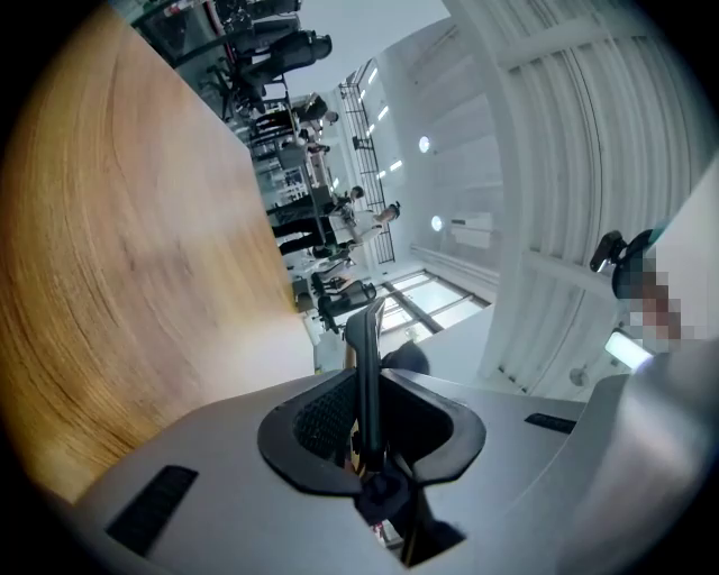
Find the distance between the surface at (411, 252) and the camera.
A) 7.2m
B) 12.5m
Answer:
A)
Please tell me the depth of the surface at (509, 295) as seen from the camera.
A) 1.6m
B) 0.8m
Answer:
A)
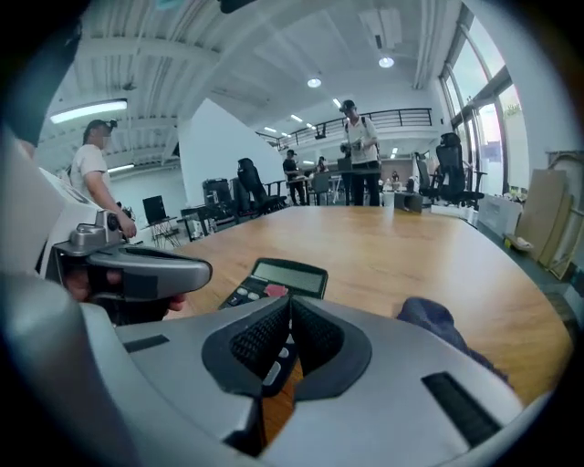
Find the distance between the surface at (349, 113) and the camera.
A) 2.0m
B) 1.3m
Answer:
B)
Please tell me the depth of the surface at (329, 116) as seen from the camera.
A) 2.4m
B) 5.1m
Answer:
B)
